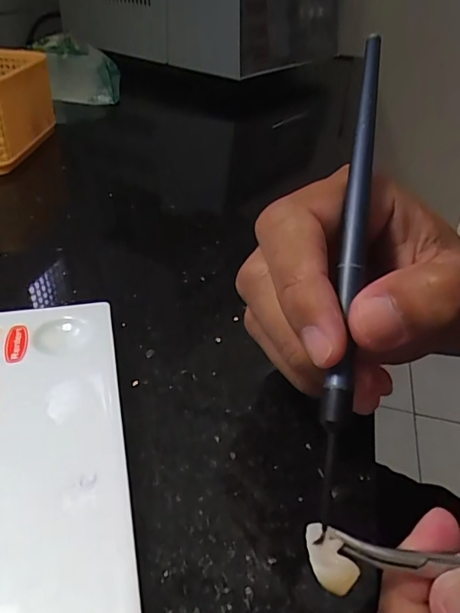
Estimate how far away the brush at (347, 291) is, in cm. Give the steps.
Edge pixels: (379, 35), (321, 541)
Physical span parallel to the image plane ~ 15.4 cm
Apparent span = sqrt((379 - 321)**2 + (541 - 35)**2) = 509 px
Focal length ~ 480 px
Depth = focal length * physical span / apparent span = 480 * 15.4 / 509 = 14.5 cm
